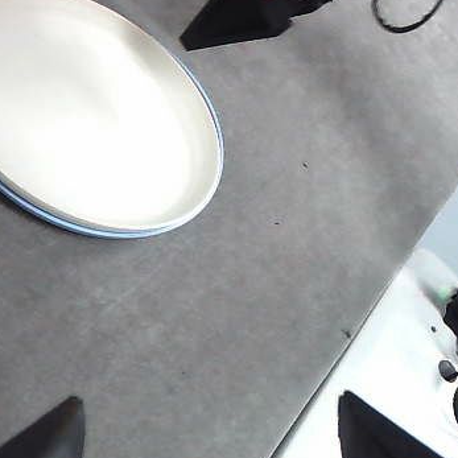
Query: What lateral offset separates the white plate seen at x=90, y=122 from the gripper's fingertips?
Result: I'd say 9.2 centimetres left.
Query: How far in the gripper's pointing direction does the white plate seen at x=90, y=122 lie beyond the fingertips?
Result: The white plate seen at x=90, y=122 is 35.1 centimetres ahead.
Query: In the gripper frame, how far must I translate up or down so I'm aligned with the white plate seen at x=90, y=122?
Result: I'd say 1.6 centimetres up.
